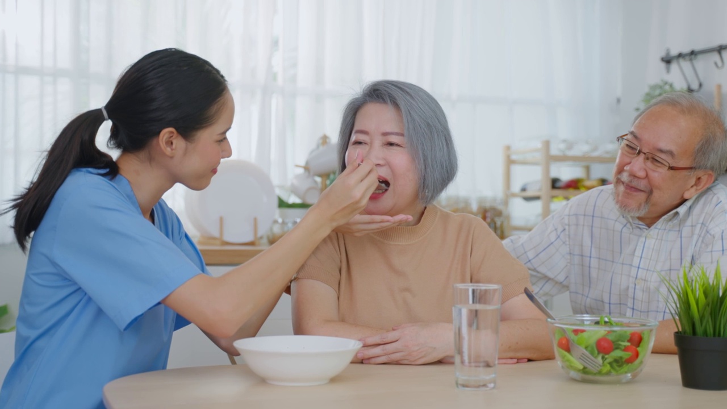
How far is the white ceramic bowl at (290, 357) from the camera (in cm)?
110.4
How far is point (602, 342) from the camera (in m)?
1.133
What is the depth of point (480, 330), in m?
1.034
